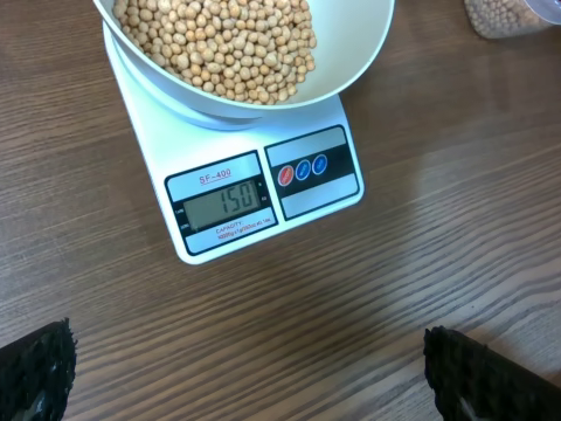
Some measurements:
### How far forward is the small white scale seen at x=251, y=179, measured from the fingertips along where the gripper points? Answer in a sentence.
Moving straight along its axis, the tool tip reaches the level of the small white scale seen at x=251, y=179 after 0.176m.

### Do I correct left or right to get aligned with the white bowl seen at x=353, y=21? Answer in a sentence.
For alignment with the white bowl seen at x=353, y=21, the direction of travel is right.

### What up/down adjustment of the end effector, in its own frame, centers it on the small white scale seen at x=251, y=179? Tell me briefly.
It's 0.024m down in the gripper's frame.

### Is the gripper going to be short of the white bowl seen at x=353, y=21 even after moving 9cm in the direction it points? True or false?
true

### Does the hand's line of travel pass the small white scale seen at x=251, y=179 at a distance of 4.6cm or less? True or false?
true

